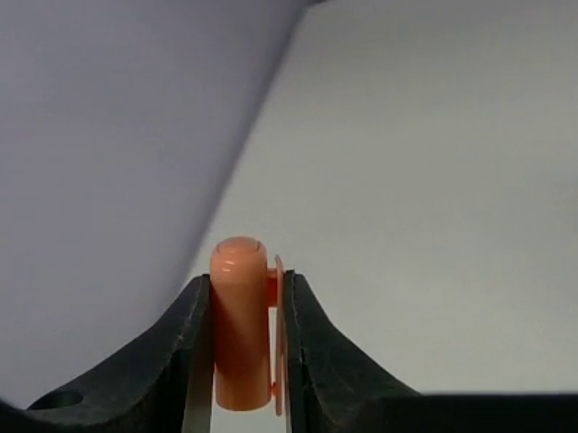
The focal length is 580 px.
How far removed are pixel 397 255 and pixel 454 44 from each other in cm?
21.7

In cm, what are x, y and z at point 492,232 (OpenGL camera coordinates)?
(14.9, -1.2, -42.7)

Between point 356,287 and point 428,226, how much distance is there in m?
0.084

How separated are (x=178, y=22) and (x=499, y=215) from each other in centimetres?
49.6

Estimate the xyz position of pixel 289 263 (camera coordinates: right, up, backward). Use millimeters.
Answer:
(0, -49, -608)

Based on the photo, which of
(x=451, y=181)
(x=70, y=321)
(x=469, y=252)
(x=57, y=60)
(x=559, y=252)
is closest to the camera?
(x=559, y=252)

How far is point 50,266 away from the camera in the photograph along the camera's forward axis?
69.8 cm

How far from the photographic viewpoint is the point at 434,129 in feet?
1.720

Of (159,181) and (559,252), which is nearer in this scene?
(559,252)

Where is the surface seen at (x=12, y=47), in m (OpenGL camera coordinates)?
(-0.315, 0.193, -0.642)

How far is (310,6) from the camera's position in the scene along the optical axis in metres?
0.830

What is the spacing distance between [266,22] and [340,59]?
153 mm

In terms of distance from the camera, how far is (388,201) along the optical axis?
0.528 meters

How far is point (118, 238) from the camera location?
2.419ft

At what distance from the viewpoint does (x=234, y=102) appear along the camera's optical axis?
79.3 cm

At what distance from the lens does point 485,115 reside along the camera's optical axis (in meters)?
0.482

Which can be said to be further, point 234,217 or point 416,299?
point 234,217

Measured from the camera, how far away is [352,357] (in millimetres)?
91

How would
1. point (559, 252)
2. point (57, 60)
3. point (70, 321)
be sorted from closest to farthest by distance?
point (559, 252), point (57, 60), point (70, 321)

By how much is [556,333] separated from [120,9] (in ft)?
1.966

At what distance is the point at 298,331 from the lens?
0.341 ft

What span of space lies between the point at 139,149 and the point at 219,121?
11.8cm

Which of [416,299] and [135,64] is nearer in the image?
[416,299]
